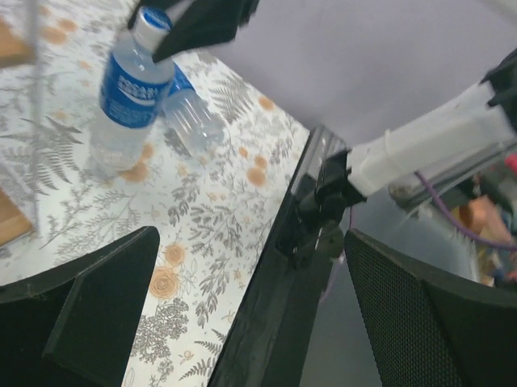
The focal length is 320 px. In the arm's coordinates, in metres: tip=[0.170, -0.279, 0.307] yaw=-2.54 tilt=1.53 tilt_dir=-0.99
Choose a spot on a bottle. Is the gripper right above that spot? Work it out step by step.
Bottle: at (135, 85)
Going straight down, the gripper lands at: (117, 344)
Gap right in the picture ≈ -0.072 m, ignoring height (the point only appears right of the landing spot because of the viewpoint)
Gap up in the picture ≈ 0.180 m
Picture right, in the arm's axes = (cos(yaw), sin(yaw)) = (cos(-2.54), sin(-2.54)) = (-0.824, -0.566)
Picture up, in the arm's axes = (-sin(yaw), cos(yaw)) = (0.566, -0.824)
Move = gap right × picture right + gap up × picture up = -0.072 × (-0.824, -0.566) + 0.180 × (0.566, -0.824) = (0.161, -0.108) m
Goal = tip + move = (0.170, -0.279) + (0.161, -0.108) = (0.331, -0.387) m
Length of the move = √(0.161² + (-0.108)²) = 0.194 m
Lined up (within 0.02 m)? 0.194 ≥ 0.02, so no
